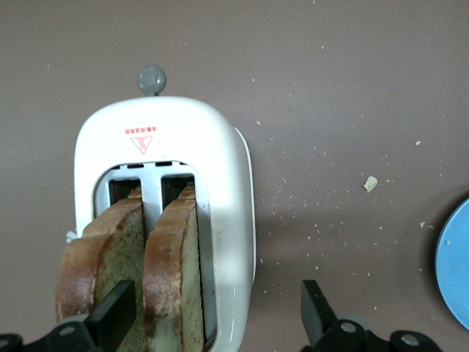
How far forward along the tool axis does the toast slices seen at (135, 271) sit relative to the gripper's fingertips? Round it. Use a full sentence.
The fingertips would draw even with the toast slices seen at (135, 271) after a forward move of 3 centimetres.

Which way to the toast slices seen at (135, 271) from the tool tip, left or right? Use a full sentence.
In this image, the toast slices seen at (135, 271) sits on the gripper's left.

